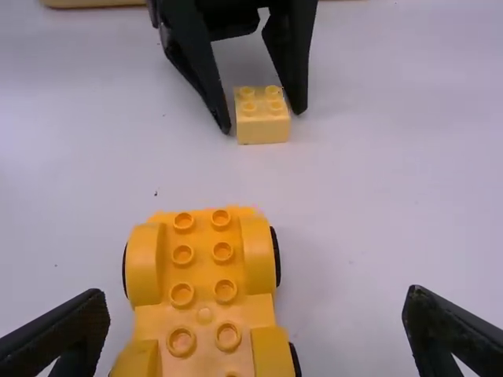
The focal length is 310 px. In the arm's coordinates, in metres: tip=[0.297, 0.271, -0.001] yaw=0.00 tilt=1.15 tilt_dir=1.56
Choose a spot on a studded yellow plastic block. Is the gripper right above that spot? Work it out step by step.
Studded yellow plastic block: pixel (200, 267)
Where the gripper would land: (253, 324)
Error right in the image: about -0.021 m
Error up in the image: about 0.022 m
Image right, in the arm's axes = (cos(yaw), sin(yaw)) = (cos(0.00), sin(0.00)) = (1.000, 0.000)
Image up, in the arm's axes = (-sin(yaw), cos(yaw)) = (0.000, 1.000)
Move = error right * image right + error up * image up = -0.021 * (1.000, 0.000) + 0.022 * (0.000, 1.000) = (-0.021, 0.022) m
Target = tip + move = (0.297, 0.271) + (-0.021, 0.022) = (0.276, 0.293) m
Length of the move = sqrt((-0.021)^2 + 0.022^2) = 0.030 m
Lined up (within 0.02 m)? 0.030 >= 0.02, so no
